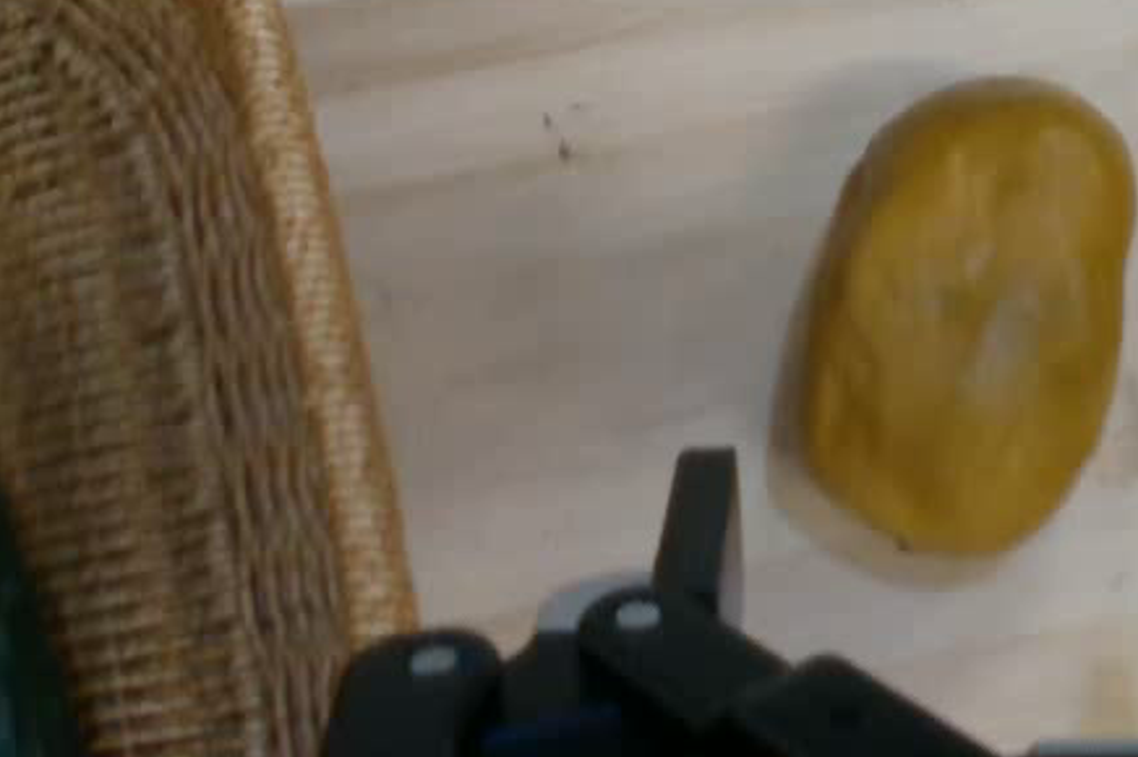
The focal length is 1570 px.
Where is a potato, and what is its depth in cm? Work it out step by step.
Location: (967, 311)
Endpoints: (910, 548), (1024, 79)
Span in pixels = sqrt((1024 - 910)^2 + (548 - 79)^2) = 483 px
Physical span: about 9.2 cm
Depth = focal length * physical span / span in pixels = 1570 * 9.2 / 483 = 29.9 cm
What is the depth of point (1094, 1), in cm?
36.1
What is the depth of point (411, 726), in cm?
11.1
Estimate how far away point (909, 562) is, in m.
0.318
